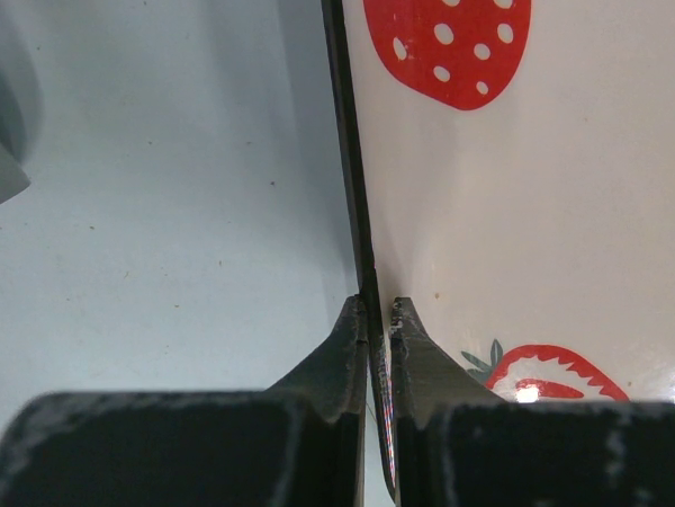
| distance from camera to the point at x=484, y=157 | 0.137 m |
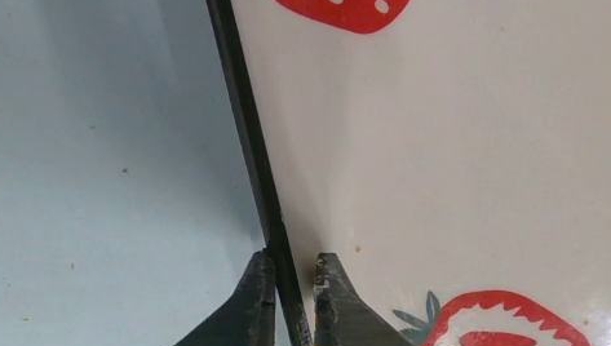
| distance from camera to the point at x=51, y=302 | 0.157 m |
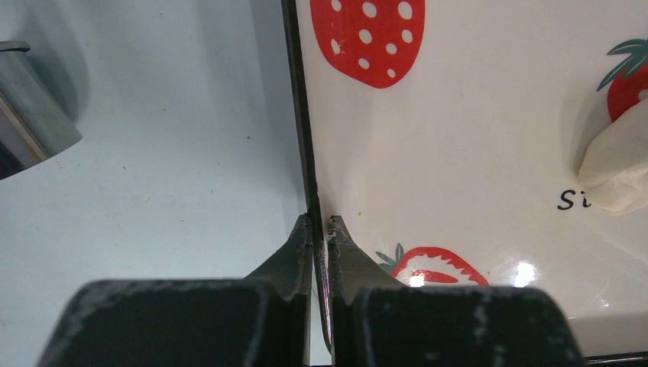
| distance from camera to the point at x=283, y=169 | 0.152 m |
